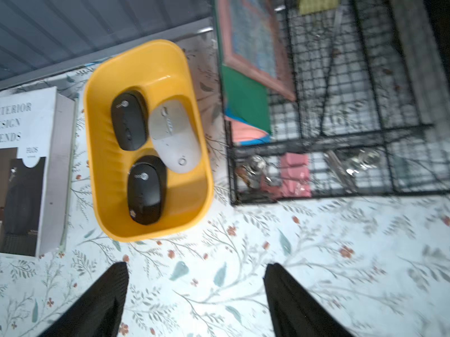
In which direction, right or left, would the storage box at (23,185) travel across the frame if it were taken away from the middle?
Left.
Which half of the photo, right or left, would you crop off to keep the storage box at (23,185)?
Right.
